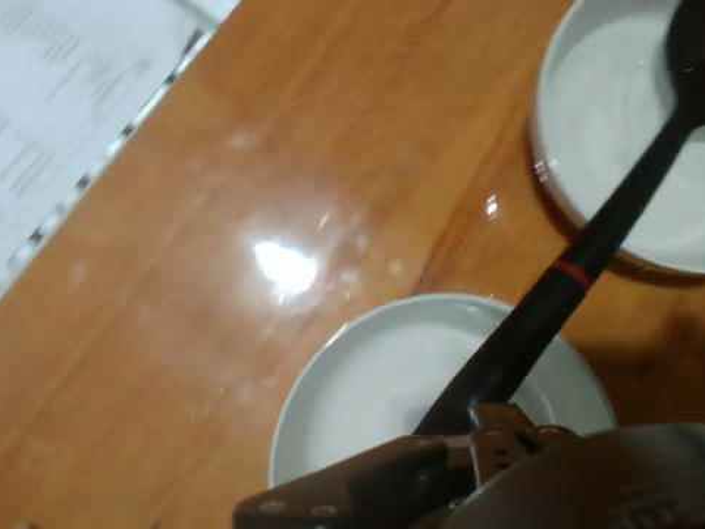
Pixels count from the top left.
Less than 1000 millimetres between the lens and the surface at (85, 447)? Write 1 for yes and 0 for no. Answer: 1
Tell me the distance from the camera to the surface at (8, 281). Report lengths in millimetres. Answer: Roughly 434 millimetres
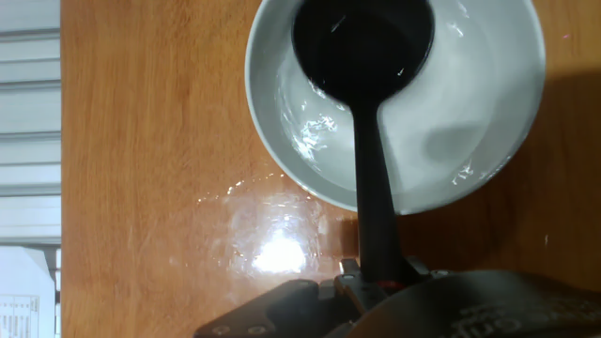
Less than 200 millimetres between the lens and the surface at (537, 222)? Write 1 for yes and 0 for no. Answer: 0
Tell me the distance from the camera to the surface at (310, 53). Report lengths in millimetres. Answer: Roughly 302 millimetres
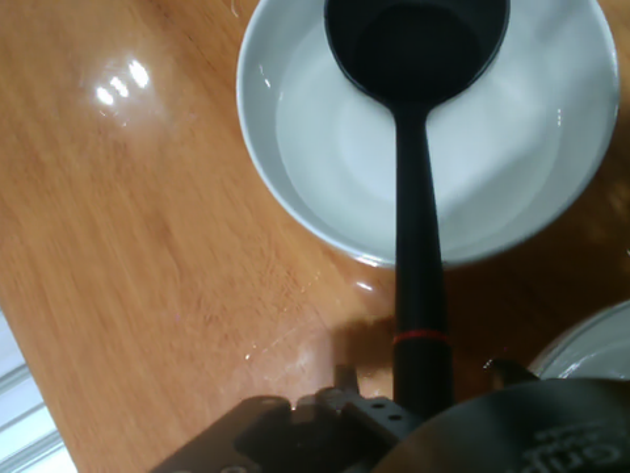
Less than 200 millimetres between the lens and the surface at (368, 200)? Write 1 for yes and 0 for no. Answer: 0
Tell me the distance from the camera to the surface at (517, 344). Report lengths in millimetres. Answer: Roughly 333 millimetres
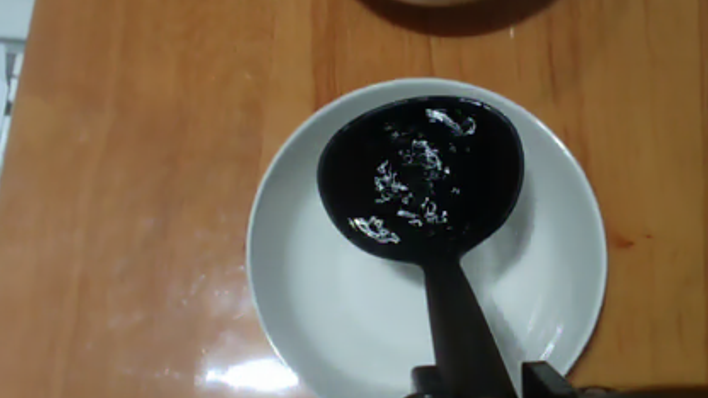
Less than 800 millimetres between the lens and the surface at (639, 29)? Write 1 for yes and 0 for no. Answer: 1
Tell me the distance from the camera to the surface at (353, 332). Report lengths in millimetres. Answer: Roughly 444 millimetres
